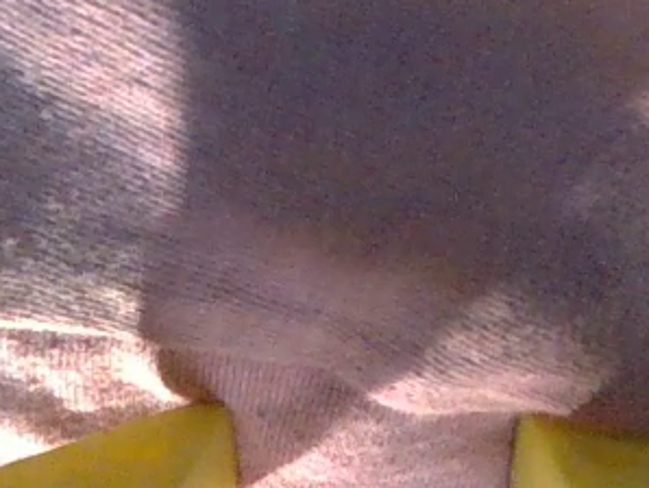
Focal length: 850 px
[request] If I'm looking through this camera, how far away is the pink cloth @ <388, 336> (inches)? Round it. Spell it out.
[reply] Three inches.
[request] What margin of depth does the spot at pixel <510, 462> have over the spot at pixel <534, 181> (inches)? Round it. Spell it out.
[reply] One inch.
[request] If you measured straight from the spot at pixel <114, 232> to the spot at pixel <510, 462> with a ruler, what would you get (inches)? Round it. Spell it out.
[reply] Two inches.
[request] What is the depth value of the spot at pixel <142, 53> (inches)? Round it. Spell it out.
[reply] Three inches.
